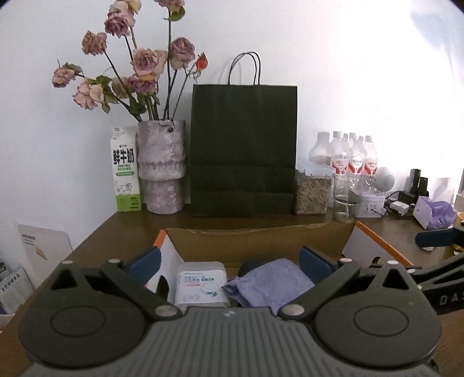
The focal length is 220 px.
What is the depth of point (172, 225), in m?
0.496
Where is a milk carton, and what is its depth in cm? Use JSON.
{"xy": [126, 171], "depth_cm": 53.3}
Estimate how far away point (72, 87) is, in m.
0.540
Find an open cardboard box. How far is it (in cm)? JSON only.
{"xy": [258, 241], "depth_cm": 33.1}
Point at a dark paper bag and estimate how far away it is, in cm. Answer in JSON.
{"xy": [244, 151], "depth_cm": 50.2}
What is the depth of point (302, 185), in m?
0.528
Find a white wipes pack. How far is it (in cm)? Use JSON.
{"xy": [201, 283], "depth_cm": 24.1}
